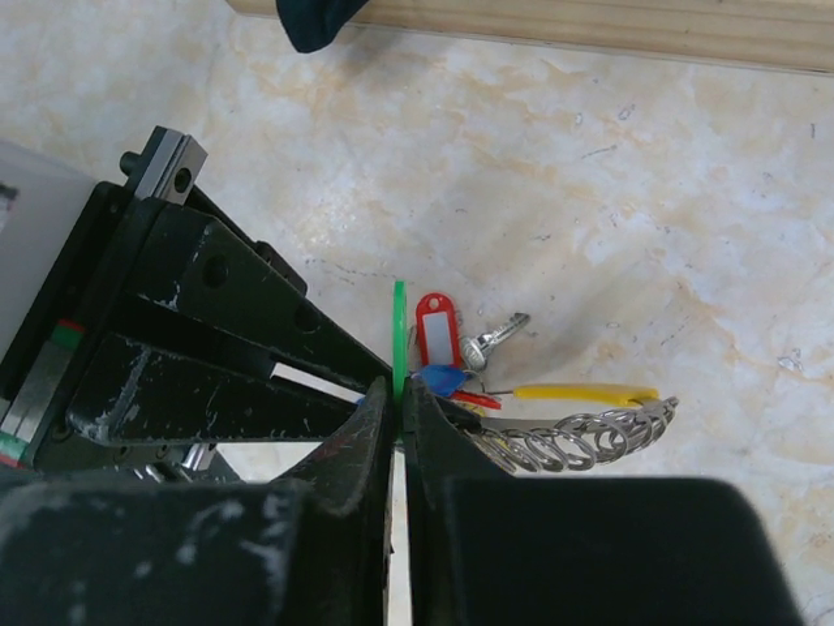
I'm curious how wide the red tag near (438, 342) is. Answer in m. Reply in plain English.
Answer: Just about 0.022 m.
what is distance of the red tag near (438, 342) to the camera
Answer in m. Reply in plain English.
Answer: The depth is 0.290 m.
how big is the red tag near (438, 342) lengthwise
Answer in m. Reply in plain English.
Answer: Roughly 0.040 m.
